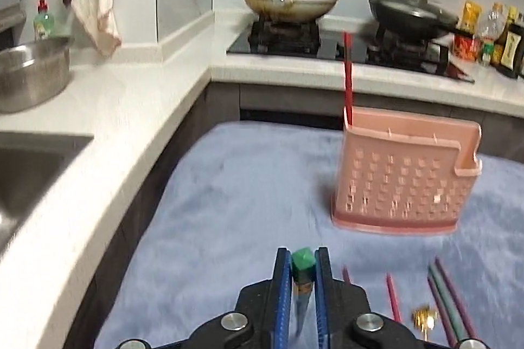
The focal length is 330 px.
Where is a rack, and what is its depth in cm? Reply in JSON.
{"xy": [405, 176], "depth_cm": 38.6}
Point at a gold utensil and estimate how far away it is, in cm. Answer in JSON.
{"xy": [425, 320], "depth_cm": 30.9}
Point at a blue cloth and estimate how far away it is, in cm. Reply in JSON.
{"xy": [221, 209], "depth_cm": 44.5}
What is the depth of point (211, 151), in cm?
57.0
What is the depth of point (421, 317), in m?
0.312
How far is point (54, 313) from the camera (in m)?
0.232
